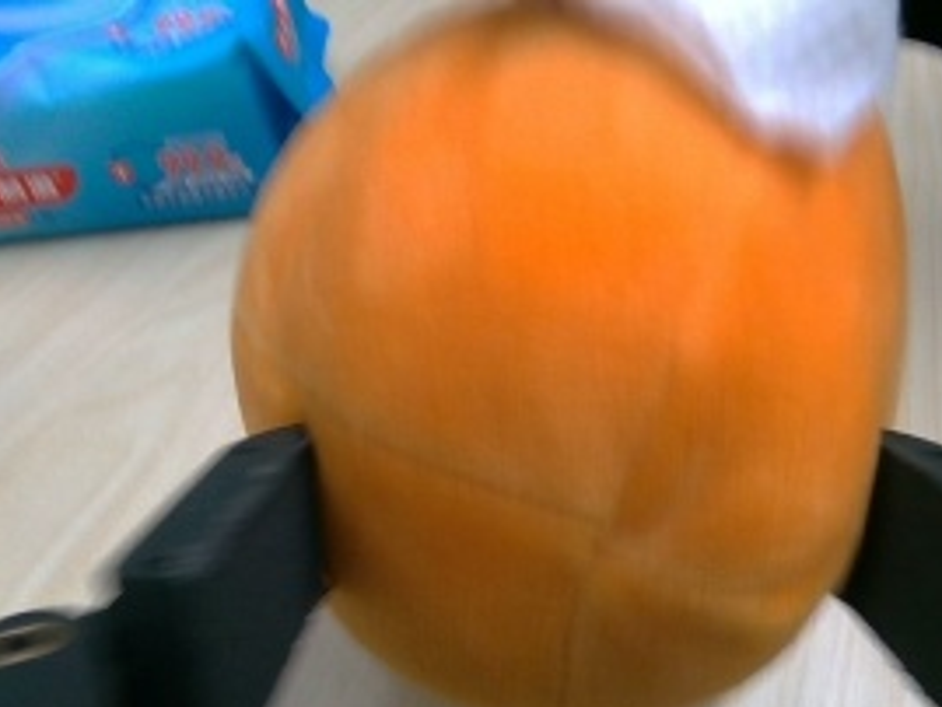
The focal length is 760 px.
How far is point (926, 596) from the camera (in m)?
0.083
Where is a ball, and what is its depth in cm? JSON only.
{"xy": [569, 376], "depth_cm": 7.3}
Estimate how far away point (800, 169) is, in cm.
7.7
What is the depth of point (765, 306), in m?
0.073
